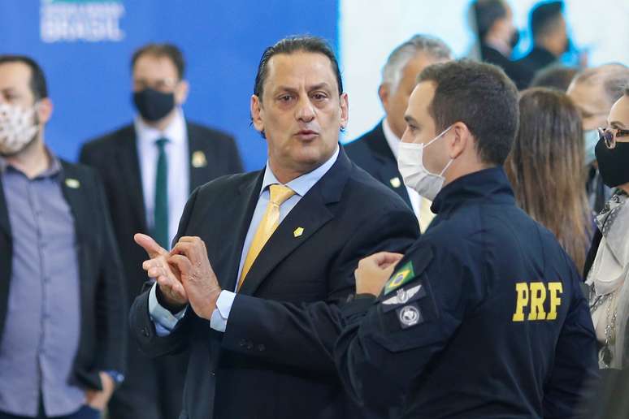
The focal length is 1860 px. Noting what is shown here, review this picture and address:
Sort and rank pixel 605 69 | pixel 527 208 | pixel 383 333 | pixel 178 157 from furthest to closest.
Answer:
pixel 178 157 > pixel 605 69 > pixel 527 208 > pixel 383 333

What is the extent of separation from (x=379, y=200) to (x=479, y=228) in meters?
0.75

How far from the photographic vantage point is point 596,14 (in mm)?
12122

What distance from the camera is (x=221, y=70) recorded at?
1152 cm

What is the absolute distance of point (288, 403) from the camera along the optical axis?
5.12 m

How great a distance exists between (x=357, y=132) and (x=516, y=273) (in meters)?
7.19

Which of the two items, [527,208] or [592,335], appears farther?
[527,208]

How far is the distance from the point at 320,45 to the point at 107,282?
3870 mm

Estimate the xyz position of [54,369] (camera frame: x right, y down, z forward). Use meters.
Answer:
(-1.23, 0.75, 8.76)

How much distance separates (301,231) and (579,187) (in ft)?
7.78

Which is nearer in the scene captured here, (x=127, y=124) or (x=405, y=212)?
(x=405, y=212)

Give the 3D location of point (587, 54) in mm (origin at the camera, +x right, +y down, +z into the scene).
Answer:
(1811, -1028, 12355)

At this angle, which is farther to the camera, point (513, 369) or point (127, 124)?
point (127, 124)

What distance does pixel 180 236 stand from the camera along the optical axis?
5767 millimetres

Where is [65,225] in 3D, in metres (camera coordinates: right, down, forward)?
(-1.21, 0.08, 9.04)

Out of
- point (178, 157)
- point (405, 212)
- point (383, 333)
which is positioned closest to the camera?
point (383, 333)

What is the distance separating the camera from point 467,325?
14.8 feet

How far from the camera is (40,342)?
878cm

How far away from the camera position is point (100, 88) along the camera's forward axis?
11.5 metres

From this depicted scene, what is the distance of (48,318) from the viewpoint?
8841 millimetres

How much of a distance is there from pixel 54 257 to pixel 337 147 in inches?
143

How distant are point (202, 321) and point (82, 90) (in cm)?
620

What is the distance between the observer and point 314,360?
16.6 feet
